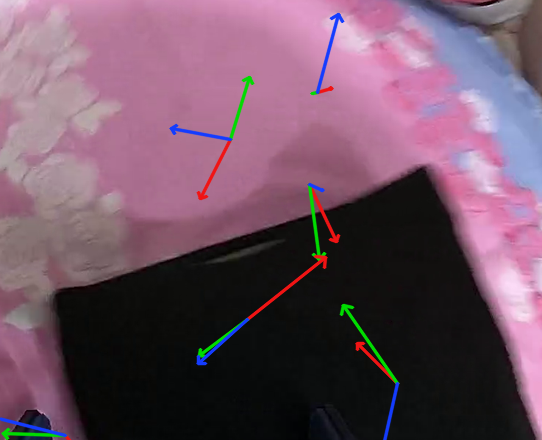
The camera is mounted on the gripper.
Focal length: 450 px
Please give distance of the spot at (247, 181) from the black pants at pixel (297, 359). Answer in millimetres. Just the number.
83
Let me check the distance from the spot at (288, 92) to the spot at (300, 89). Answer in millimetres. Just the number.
10
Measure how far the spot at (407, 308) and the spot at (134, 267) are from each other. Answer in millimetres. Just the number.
111
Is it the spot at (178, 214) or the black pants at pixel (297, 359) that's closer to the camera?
black pants at pixel (297, 359)
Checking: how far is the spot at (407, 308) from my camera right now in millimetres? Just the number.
182
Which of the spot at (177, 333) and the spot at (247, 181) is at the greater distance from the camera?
spot at (247, 181)
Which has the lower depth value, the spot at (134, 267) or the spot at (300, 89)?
spot at (134, 267)
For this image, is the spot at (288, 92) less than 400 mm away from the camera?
Yes
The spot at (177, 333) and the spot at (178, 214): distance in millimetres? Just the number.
51
